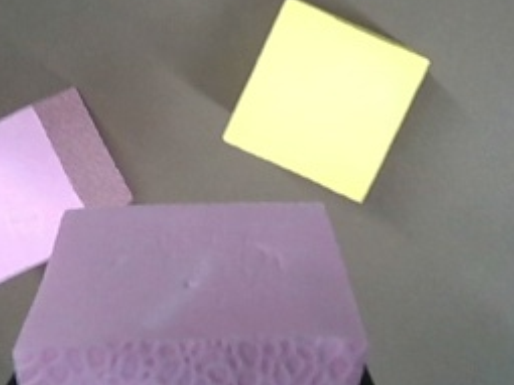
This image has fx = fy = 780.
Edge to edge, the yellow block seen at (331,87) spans 6.0 centimetres.
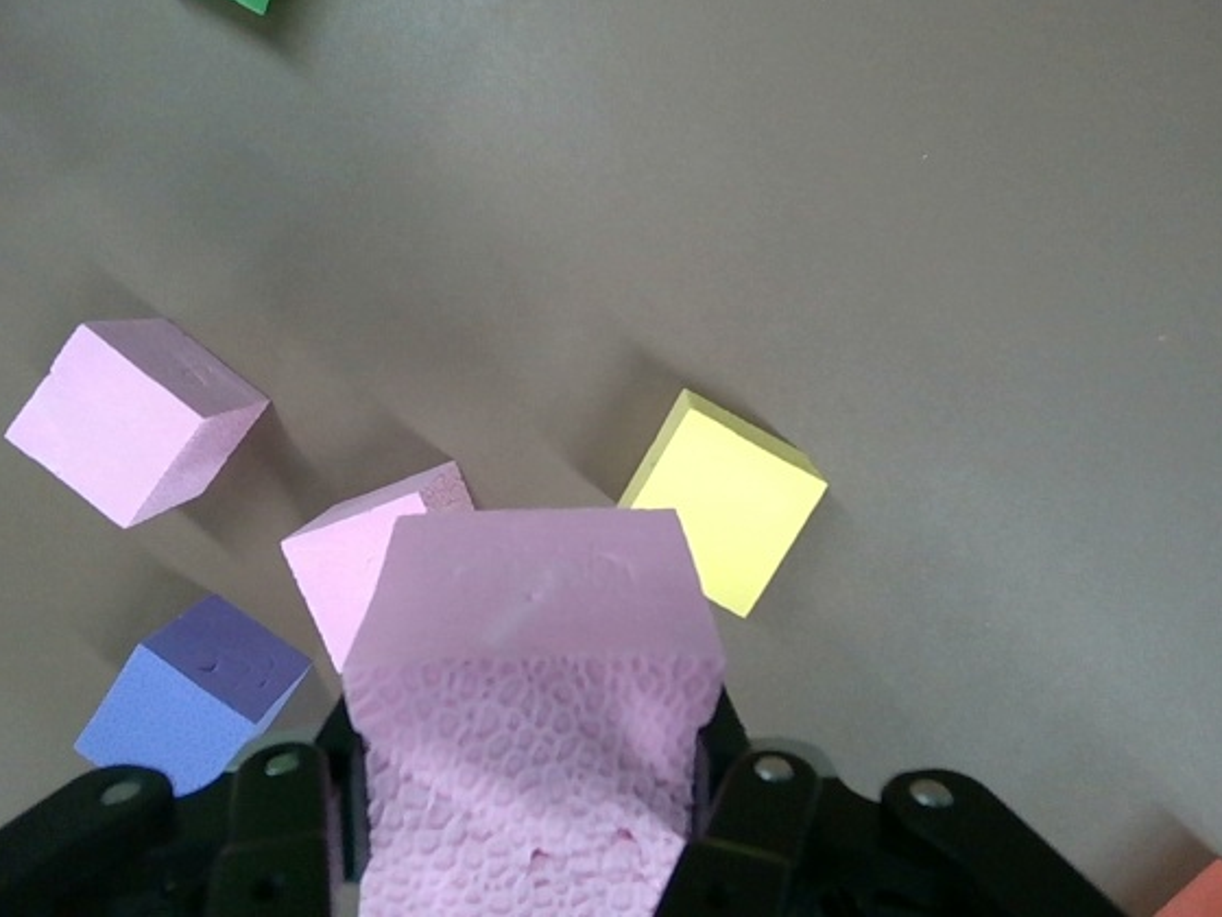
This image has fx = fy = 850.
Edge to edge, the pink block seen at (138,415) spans 8.2 centimetres.
